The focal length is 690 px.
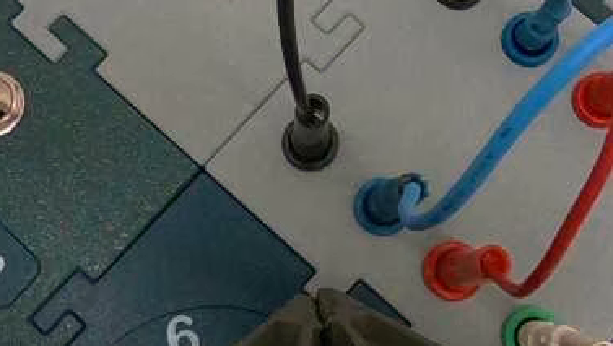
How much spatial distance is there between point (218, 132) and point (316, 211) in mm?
30

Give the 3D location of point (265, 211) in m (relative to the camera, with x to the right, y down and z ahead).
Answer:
(-0.010, 0.009, 0.164)

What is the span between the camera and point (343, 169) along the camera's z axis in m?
0.166

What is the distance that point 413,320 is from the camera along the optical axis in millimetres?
160

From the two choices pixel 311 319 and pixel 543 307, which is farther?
pixel 543 307

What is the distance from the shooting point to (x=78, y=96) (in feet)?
0.550

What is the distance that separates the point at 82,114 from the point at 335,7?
6.8cm

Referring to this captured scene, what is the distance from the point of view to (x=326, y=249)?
163mm

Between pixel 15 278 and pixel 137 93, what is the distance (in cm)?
5.3

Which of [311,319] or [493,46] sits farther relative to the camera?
[493,46]

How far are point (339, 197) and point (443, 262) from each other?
28 mm

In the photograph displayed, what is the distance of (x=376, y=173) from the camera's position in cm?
16.7

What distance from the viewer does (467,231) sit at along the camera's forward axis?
165 millimetres

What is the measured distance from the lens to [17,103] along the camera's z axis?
0.165 m

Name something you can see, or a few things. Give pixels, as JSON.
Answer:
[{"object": "plugged wires", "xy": [542, 95]}]

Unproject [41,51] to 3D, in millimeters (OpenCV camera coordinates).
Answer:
(-66, -30, 169)

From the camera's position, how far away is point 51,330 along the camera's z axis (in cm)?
15.7
